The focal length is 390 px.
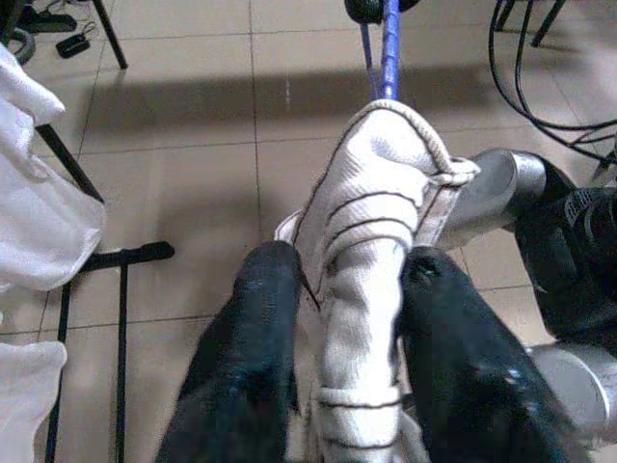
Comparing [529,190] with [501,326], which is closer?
[501,326]

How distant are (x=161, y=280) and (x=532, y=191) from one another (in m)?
0.82

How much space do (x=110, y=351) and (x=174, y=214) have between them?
35.8 centimetres

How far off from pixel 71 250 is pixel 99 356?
0.27 metres

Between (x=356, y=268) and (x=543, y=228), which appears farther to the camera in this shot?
(x=543, y=228)

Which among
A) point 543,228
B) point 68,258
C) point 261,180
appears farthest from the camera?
point 261,180

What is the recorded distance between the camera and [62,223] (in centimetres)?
70.9

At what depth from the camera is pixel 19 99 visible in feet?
1.78

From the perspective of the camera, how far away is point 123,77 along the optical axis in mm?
1233

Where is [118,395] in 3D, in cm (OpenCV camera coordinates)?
(-41.5, 34.1, 83.9)

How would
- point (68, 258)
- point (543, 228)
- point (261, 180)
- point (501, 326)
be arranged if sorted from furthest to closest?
point (261, 180) → point (68, 258) → point (543, 228) → point (501, 326)

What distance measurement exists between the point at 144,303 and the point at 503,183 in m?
0.81

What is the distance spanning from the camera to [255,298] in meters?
0.07

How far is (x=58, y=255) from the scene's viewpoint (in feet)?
2.37

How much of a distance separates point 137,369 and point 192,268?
0.830 ft

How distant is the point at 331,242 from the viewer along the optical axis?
9.1 cm

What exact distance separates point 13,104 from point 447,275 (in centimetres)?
67.4

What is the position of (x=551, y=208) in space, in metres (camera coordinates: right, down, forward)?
(0.223, -0.027, 0.356)

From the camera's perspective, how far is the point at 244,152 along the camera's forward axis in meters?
1.10

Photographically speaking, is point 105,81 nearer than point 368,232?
No

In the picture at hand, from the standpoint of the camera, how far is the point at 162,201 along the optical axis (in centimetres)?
103.1

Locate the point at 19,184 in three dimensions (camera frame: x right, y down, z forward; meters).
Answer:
(-0.460, -0.085, 0.612)

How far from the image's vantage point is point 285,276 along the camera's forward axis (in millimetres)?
74
